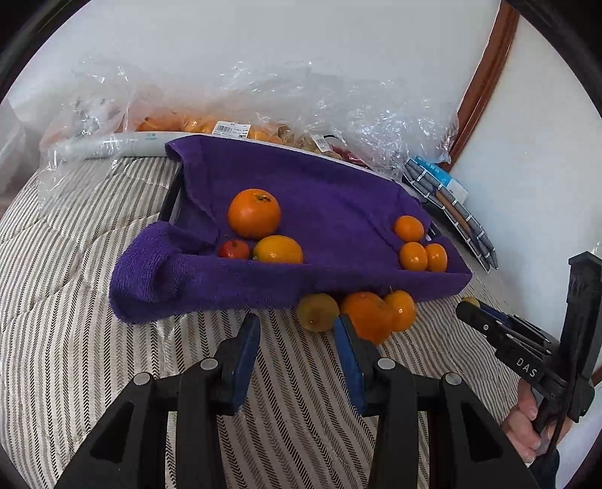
Prompt: how far between the spot at pixel (312, 103) and the spot at pixel (359, 311)
Give it in m. A rough figure will do. Just the number.
Response: 0.38

Prompt: Is the spot at pixel (171, 249) nearer than 0.26 metres to the camera or not?
Response: Yep.

Prompt: Please determine how far apart the spot at pixel (463, 242) and the spot at pixel (367, 224) are. Give it in m. A rough figure will do. Just the number.
Response: 0.30

Prompt: Quick one: depth of the spot at pixel (253, 181) (m)? A rough figure will do. Just the number.
Response: 0.25

Prompt: From the camera, how far is the spot at pixel (312, 103) (m)? A rough figure will do. Just the number.
Response: 0.35

Prompt: what depth is the spot at pixel (367, 224) at
Give it in m. A rough figure will do. Just the number.
Response: 0.27

Prompt: Camera-wise, the spot at pixel (463, 242) or the spot at pixel (325, 348), which is closer?
Response: spot at pixel (325, 348)

Prompt: Please report the distance between the lens and the spot at pixel (359, 311). Give it in m. A rough figure will do. Just the number.
Response: 0.14

